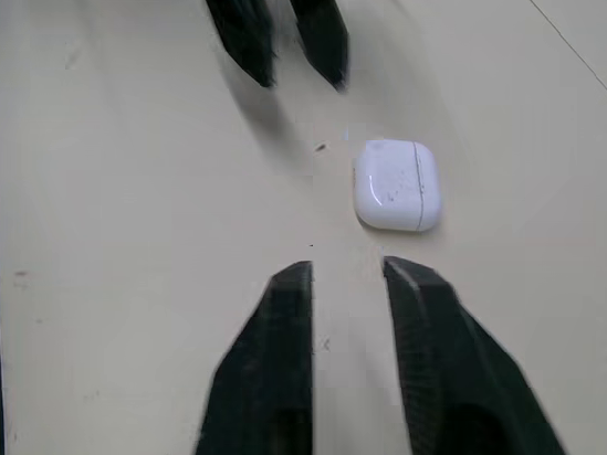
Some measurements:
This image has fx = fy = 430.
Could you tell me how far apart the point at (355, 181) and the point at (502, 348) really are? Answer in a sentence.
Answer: It's about 7 inches.
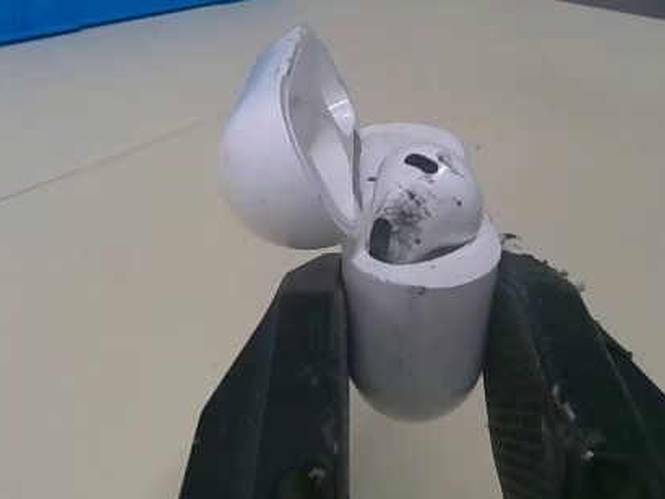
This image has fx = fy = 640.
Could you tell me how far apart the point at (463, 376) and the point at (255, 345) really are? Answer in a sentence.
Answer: It's about 1 inch.
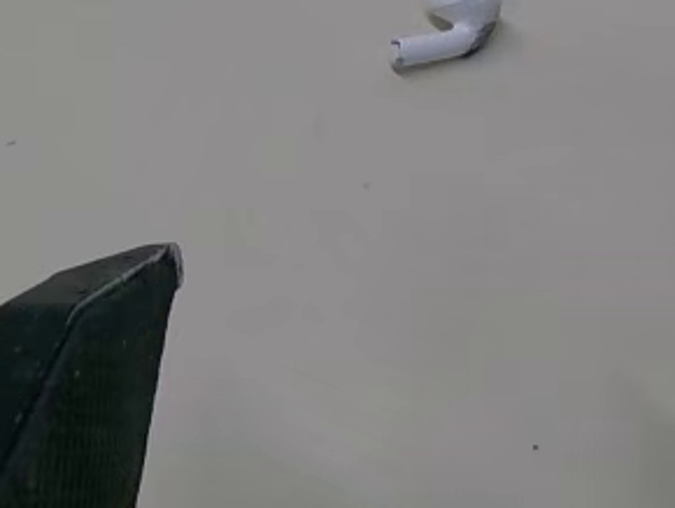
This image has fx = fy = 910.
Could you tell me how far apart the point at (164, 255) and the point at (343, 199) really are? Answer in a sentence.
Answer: It's about 3 inches.
